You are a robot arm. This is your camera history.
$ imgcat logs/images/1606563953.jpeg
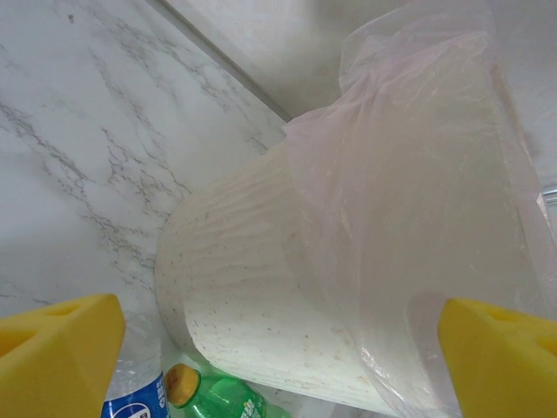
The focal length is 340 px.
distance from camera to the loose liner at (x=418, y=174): 152 millimeters
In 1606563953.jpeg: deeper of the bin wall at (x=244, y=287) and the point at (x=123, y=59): the point at (x=123, y=59)
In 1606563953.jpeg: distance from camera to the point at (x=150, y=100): 373 millimeters
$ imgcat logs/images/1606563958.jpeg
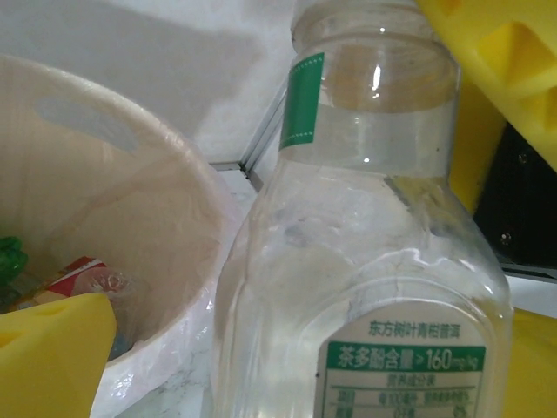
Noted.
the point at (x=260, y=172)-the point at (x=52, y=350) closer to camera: the point at (x=52, y=350)
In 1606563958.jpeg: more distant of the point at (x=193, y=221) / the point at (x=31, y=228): the point at (x=31, y=228)
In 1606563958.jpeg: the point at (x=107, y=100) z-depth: 301 millimeters
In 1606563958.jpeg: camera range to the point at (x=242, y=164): 895 millimeters
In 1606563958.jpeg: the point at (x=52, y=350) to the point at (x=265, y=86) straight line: 723 millimeters
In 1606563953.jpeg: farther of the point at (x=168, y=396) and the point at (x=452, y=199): the point at (x=168, y=396)
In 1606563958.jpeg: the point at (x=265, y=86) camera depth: 733 millimeters
